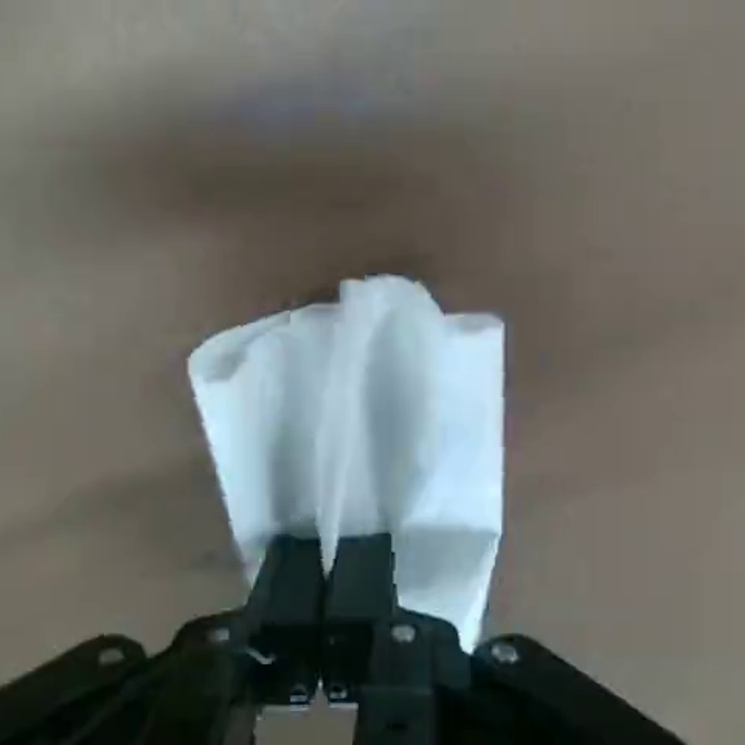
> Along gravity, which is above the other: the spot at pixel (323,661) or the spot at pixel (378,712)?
The spot at pixel (378,712).
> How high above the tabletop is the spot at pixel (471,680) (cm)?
7.3 centimetres.
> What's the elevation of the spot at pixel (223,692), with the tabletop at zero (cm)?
7.7 centimetres.
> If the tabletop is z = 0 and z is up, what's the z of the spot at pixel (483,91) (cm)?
0.0 centimetres.
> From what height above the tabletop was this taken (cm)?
13.8 centimetres.
